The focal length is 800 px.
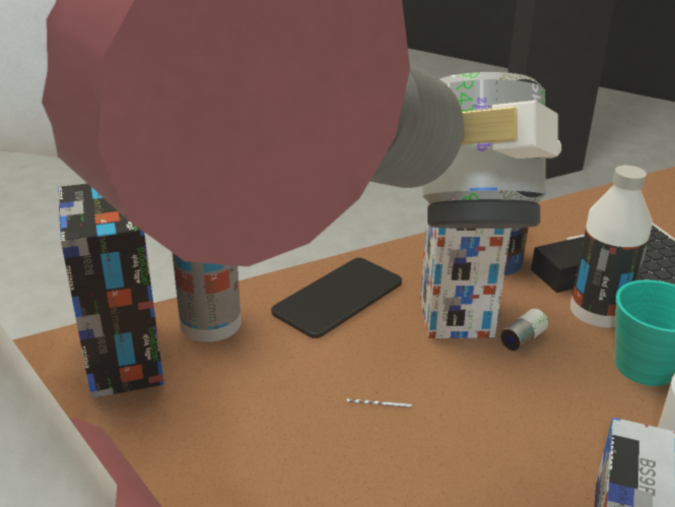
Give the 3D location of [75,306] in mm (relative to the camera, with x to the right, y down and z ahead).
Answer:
(-222, 45, 690)

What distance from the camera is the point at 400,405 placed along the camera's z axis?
2.415ft

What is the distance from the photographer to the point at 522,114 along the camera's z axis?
1.359ft

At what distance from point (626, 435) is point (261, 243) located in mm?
451

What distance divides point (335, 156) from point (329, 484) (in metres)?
0.45

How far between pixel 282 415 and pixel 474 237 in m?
0.24

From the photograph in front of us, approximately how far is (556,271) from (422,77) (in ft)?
1.81

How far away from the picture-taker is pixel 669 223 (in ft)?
3.43

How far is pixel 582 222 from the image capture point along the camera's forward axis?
3.421 feet

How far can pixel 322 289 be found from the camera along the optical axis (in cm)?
88.7

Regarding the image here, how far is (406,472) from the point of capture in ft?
2.20

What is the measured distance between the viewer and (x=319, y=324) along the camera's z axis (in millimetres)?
831

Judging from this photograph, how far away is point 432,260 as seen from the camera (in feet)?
2.60

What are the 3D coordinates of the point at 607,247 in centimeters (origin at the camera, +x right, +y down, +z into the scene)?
(27.3, -0.6, 79.9)

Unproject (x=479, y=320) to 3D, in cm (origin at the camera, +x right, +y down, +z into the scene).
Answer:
(14.6, 6.9, 81.5)

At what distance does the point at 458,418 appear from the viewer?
2.382 ft

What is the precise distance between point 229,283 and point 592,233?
1.215 feet
